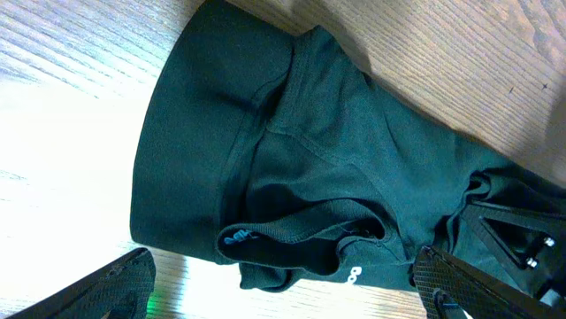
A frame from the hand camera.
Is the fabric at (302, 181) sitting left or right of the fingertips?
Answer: right
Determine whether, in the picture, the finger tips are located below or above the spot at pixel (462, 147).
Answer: below
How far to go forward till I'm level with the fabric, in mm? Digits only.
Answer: 105
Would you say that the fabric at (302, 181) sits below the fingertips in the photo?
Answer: no
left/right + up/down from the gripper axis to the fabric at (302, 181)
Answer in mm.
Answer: right by 12, down by 31
